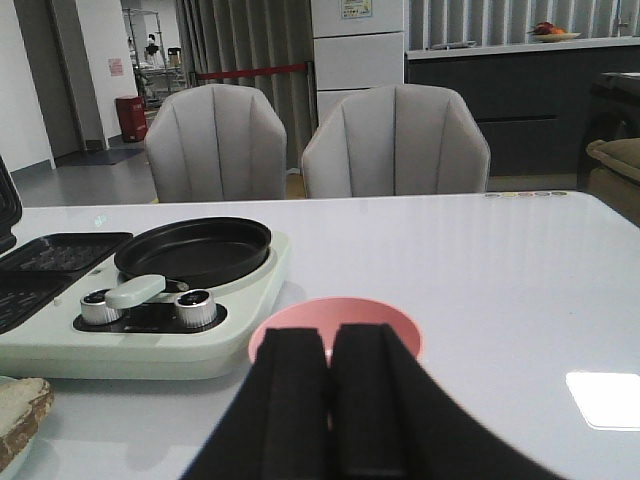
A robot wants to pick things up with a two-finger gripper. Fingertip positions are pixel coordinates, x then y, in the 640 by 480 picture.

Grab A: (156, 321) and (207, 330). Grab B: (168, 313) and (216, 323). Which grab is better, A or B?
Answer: B

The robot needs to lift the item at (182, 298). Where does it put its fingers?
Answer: [[163, 321], [228, 307]]

